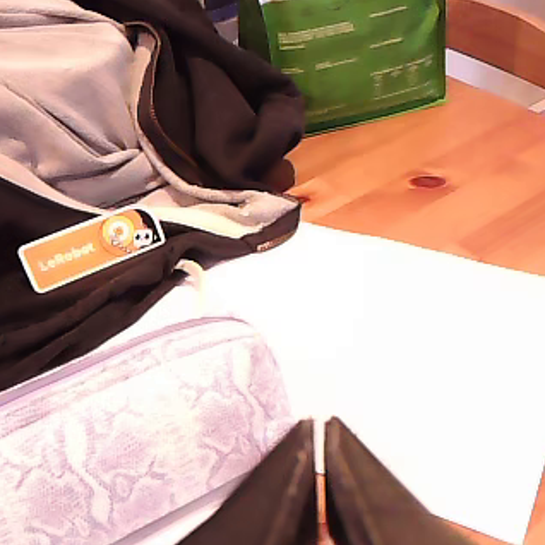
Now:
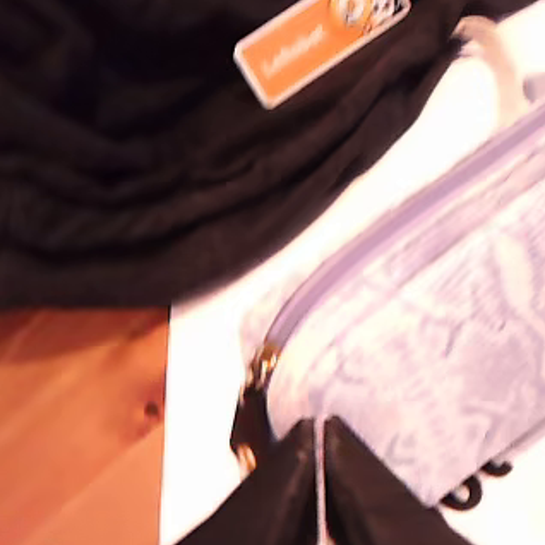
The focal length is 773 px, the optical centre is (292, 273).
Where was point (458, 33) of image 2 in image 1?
[179, 268]
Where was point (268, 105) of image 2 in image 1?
[38, 291]
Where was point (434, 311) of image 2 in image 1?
[13, 458]
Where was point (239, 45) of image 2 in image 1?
[22, 247]
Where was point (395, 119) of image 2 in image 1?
[112, 321]
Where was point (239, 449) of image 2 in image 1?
out of view
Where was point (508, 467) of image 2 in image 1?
out of view
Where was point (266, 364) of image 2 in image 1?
out of view
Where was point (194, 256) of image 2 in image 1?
out of view
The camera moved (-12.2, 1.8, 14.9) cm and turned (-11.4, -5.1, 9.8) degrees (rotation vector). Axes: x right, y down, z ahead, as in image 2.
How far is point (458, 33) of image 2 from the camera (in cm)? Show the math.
In image 1: (179, 268)
Lens distortion: small
Without the rotation = (179, 268) rotated by (11.4, 5.1, -9.8) degrees = (235, 127)
Parallax in x = 235 - 458 = -223 px
Pixels from centre = 235 - 292 = -57 px
Depth = (focal length * move right - pixels from centre * move ahead) / parallax = (773 * (-12.2) - (-57) * 14.9) / (-223) = (-9430.6 - (-849.3)) / (-223) = -8581.3 / (-223) = 38.5 cm
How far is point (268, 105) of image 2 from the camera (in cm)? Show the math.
In image 1: (38, 291)
Lens distortion: small
Without the rotation = (38, 291) rotated by (11.4, 5.1, -9.8) degrees = (104, 175)
Parallax in x = 104 - 268 = -164 px
Pixels from centre = 104 - 292 = -188 px
Depth = (focal length * move right - pixels from centre * move ahead) / parallax = (773 * (-12.2) - (-188) * 14.9) / (-164) = (-9430.6 - (-2801.2)) / (-164) = -6629.4 / (-164) = 40.4 cm
